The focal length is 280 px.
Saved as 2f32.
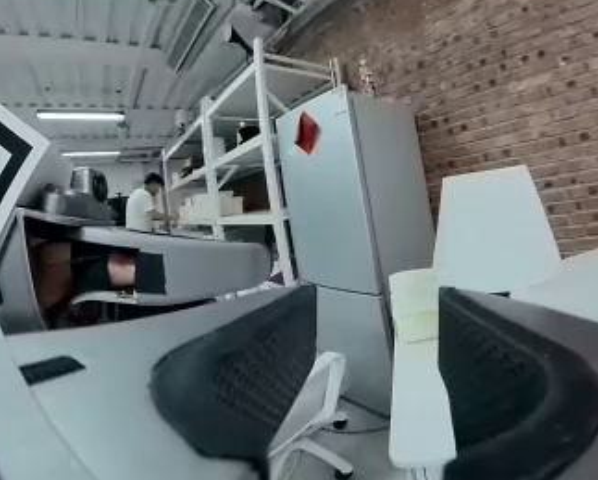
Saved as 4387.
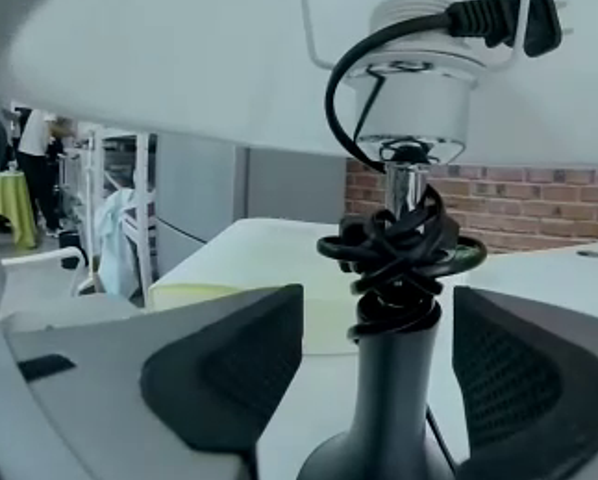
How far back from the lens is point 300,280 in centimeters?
30.5 centimeters
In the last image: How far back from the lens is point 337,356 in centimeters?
28.5 centimeters
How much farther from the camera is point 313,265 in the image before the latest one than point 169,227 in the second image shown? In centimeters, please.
37.8 centimeters
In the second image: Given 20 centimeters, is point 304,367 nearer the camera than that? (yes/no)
no
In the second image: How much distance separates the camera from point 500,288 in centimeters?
37.3 centimeters
